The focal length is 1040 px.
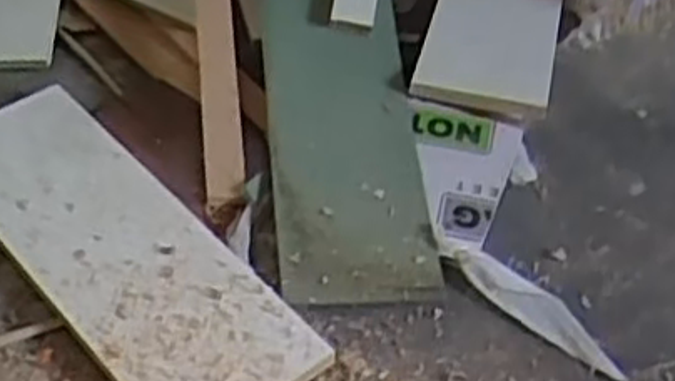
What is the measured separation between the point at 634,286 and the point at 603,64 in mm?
309

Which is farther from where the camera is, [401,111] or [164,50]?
[164,50]

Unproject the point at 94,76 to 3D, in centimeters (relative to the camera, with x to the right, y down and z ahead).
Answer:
(-28.9, -13.6, 123.2)

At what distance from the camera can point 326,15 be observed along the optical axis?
1.175 m

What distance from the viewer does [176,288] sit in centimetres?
97.2

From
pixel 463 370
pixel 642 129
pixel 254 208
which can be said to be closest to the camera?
pixel 463 370

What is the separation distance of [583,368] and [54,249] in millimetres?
512

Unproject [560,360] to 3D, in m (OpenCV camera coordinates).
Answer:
(0.203, 0.155, 0.956)

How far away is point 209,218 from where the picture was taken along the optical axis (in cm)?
105.6

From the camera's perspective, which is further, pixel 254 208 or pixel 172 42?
pixel 172 42

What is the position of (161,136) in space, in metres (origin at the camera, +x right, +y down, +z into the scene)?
(-0.193, -0.060, 1.138)

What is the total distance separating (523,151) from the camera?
1103 mm

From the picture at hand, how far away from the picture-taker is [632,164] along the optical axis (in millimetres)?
1121

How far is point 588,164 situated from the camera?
1.111 meters

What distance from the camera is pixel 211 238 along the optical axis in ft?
3.352

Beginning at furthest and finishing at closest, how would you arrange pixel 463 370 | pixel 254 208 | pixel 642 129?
pixel 642 129 > pixel 254 208 > pixel 463 370

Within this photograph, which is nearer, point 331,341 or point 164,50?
point 331,341

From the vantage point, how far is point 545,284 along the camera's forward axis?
39.47 inches

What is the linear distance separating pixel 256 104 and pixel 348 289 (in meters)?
0.284

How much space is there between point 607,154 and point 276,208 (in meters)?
0.364

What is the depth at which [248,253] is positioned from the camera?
1.016 m

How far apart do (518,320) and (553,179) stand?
0.592 feet

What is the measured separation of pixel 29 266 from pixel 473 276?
0.428 m
